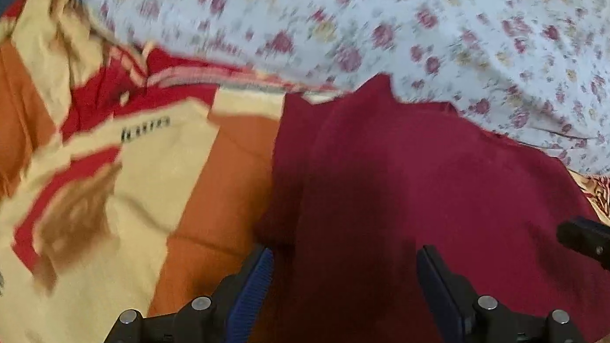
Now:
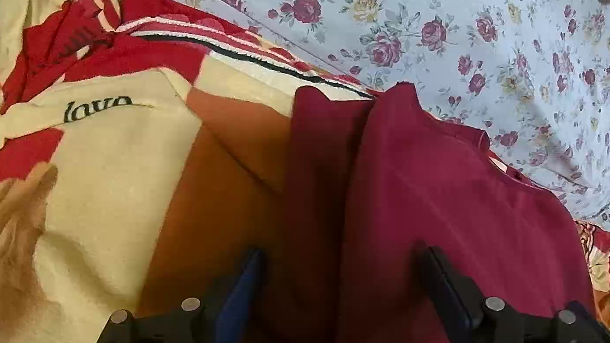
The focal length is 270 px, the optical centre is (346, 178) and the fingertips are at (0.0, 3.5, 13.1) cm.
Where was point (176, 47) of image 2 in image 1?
[195, 88]
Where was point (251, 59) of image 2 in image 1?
[251, 87]
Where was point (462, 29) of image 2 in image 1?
[405, 25]
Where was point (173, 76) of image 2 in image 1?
[196, 105]
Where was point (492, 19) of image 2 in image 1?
[431, 9]
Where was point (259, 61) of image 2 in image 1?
[257, 88]
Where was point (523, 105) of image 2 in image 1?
[484, 73]
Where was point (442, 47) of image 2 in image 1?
[393, 44]
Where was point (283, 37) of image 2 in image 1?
[271, 67]
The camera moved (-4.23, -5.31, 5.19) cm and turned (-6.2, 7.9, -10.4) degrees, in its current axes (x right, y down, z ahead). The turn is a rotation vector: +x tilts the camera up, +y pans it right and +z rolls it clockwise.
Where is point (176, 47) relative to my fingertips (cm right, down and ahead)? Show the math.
In image 1: (195, 88)
Lens distortion: large, but it has little effect on this depth
Without the rotation = (195, 88) rotated by (6.2, -7.9, 10.4) degrees = (157, 10)
Parallax in y = 10 - 47 = -37 px
Pixels from centre = 10 - 178 = -168 px
Depth = (focal length * move down - pixels from centre * move ahead) / parallax = (270 * (-5.31) - (-168) * 5.19) / (-37) = (-1433.7 - (-871.92)) / (-37) = -561.78 / (-37) = 15.2 cm
Right of the camera ~ -12.4 cm
Down from the camera ~ -9.6 cm
From the fingertips = (right, down, depth) - fingertips = (-12.4, -9.6, 15.2) - (0.0, 3.5, 13.1) = (-12.4, -13.1, 2.1) cm
Would closing now pinch that exact spot? no
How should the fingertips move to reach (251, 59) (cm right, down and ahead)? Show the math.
In image 1: (251, 87)
Lens distortion: large, but it has little effect on this depth
Without the rotation = (251, 87) rotated by (6.2, -7.9, 10.4) degrees = (224, 25)
Parallax in y = 25 - 59 = -34 px
Pixels from centre = 25 - 178 = -153 px
Depth = (focal length * move down - pixels from centre * move ahead) / parallax = (270 * (-5.31) - (-153) * 5.19) / (-34) = (-1433.7 - (-794.07)) / (-34) = -639.63 / (-34) = 18.8 cm
Right of the camera ~ -7.4 cm
Down from the camera ~ -9.3 cm
From the fingertips = (right, down, depth) - fingertips = (-7.4, -9.3, 18.8) - (0.0, 3.5, 13.1) = (-7.4, -12.8, 5.7) cm
Would closing now pinch that exact spot? no
